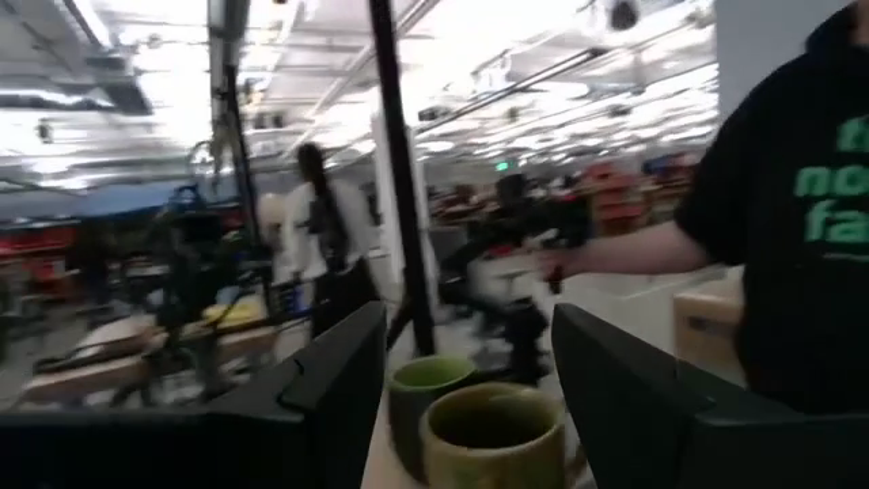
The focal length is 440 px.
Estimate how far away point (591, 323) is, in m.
0.09
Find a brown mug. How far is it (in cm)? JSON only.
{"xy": [493, 425], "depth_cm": 35.3}
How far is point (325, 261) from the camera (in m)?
0.67
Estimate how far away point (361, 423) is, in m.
0.08
